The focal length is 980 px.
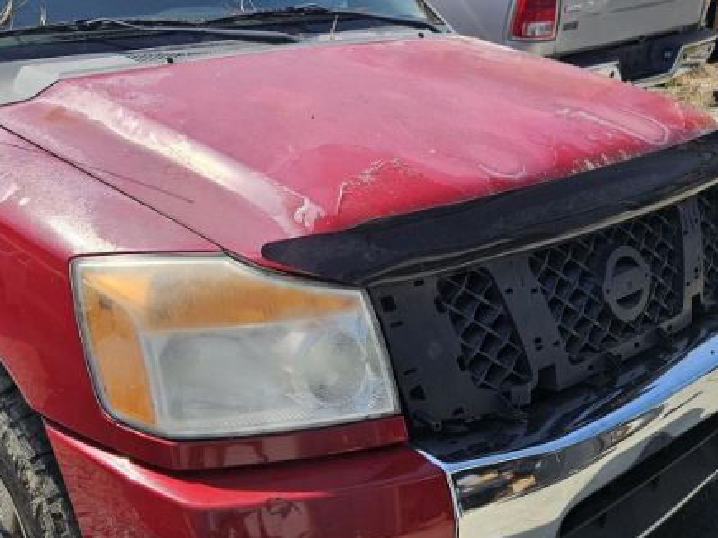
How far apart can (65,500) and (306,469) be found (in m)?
0.45

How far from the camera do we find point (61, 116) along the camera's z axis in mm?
1913

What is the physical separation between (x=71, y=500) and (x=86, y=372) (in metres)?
0.24

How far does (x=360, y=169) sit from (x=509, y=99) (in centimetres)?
59

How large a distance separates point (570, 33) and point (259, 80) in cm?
350

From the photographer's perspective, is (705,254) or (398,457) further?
(705,254)

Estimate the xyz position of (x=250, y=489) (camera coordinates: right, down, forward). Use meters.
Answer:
(-0.17, 0.33, 1.48)

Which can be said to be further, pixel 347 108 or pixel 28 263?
pixel 347 108

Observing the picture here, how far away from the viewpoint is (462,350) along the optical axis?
1.67 metres

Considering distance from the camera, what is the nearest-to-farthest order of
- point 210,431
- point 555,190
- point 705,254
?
point 210,431
point 555,190
point 705,254

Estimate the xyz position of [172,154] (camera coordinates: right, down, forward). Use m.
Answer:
(-0.34, -0.21, 1.77)

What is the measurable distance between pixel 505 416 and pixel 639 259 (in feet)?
1.60

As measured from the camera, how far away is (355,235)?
1.59 metres

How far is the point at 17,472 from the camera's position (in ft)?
5.55

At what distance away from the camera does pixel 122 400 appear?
150cm

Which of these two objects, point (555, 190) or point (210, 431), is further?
point (555, 190)

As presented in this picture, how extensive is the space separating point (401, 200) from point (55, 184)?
24.1 inches

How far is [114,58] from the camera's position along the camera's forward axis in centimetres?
222

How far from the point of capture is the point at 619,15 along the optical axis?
18.1 ft

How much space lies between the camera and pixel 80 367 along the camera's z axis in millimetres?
1538

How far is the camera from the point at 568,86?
94.5 inches

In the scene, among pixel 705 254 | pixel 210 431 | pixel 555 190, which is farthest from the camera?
pixel 705 254

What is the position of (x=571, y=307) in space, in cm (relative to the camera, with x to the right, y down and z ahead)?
(39, 7, 184)
